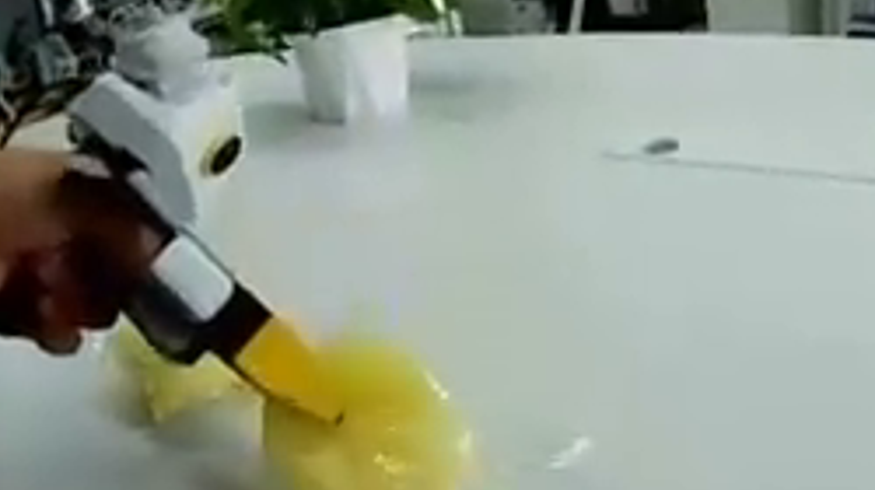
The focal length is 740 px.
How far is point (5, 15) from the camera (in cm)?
475.6
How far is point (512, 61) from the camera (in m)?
1.249
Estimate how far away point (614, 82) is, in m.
1.006
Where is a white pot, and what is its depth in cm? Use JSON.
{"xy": [358, 61], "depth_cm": 90.2}
